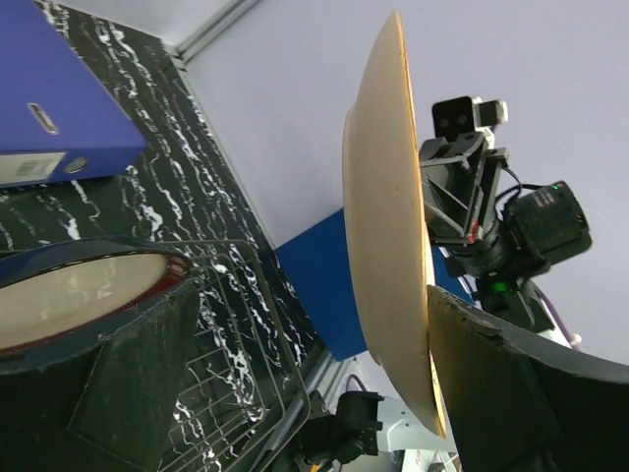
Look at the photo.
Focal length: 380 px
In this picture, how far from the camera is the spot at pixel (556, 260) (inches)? It's about 14.7 inches away.
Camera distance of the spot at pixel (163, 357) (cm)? I'd estimate 10.8 centimeters.
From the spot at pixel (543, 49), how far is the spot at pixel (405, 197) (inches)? Estimated: 27.5 inches.
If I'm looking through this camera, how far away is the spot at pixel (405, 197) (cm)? I'd estimate 12.8 centimeters.
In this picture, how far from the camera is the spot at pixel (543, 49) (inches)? Around 25.3 inches.
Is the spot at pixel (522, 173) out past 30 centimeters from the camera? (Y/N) Y
